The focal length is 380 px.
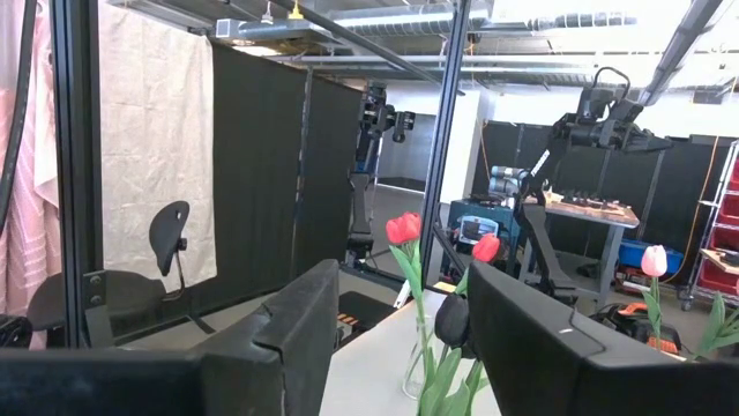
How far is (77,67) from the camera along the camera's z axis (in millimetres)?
499

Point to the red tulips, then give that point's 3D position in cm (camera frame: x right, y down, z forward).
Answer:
(403, 227), at (5.7, 2.9, 65.8)

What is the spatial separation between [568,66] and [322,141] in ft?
10.44

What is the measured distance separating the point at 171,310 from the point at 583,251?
344.8 cm

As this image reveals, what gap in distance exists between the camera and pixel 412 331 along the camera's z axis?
0.91 meters

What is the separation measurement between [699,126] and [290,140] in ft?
13.81

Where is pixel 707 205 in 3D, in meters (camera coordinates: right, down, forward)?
(3.237, -0.051, 3.560)

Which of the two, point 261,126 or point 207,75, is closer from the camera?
point 207,75

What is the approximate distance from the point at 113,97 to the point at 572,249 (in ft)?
12.24

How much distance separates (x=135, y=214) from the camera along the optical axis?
77.93 inches

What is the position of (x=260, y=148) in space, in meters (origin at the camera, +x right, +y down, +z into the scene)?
(-0.769, -0.430, 2.594)

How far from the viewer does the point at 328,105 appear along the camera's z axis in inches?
119.56

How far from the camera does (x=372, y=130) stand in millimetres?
1038

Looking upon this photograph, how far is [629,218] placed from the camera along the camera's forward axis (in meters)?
2.63

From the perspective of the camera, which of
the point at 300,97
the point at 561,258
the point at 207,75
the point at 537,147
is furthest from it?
the point at 537,147

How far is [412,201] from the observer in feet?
17.71

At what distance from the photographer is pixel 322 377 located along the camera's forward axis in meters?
0.08

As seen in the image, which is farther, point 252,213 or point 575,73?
point 575,73
